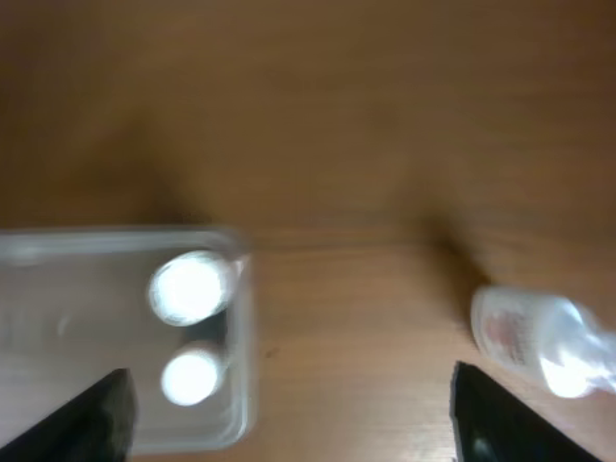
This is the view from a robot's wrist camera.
Question: What's the remaining forward stroke to the small bottle @ (x=539, y=334) in centimetres? No need to be exact.
Answer: About 14 cm.

Question: What's the remaining forward stroke to the container @ (x=7, y=315) in centimetres? No need to be exact.
Answer: About 22 cm.

Question: What's the remaining forward stroke to the white cap @ (x=194, y=370) in centimetres? No need to be exact.
Answer: About 11 cm.

